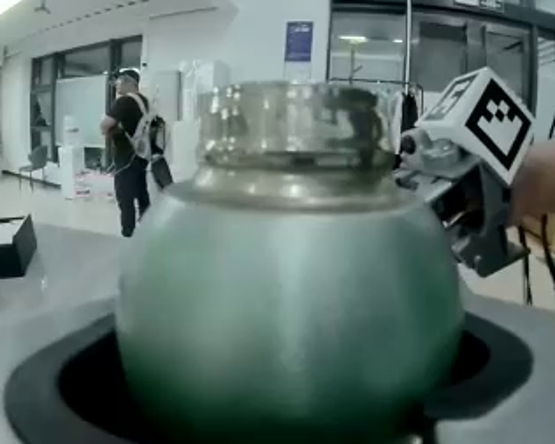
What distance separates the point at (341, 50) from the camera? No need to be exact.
Close to 269 centimeters.

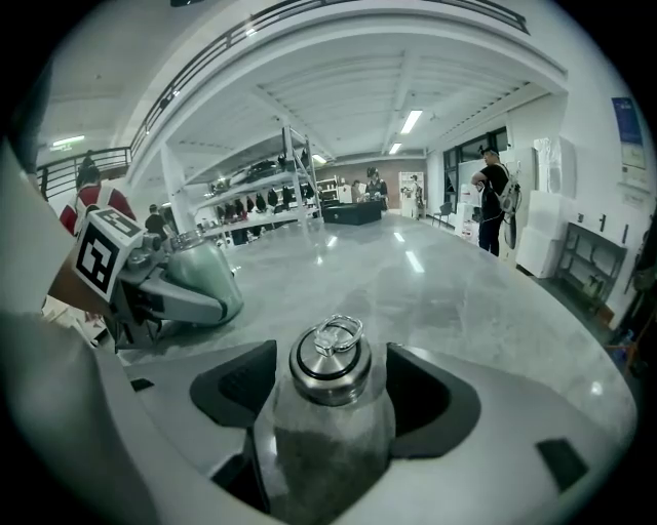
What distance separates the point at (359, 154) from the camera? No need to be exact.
Close to 520 centimeters.

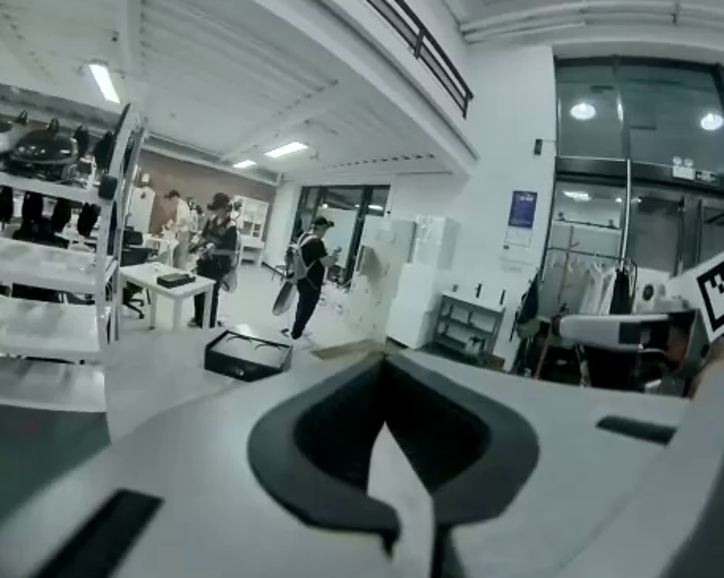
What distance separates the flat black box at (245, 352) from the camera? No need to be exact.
Close to 73 centimeters.

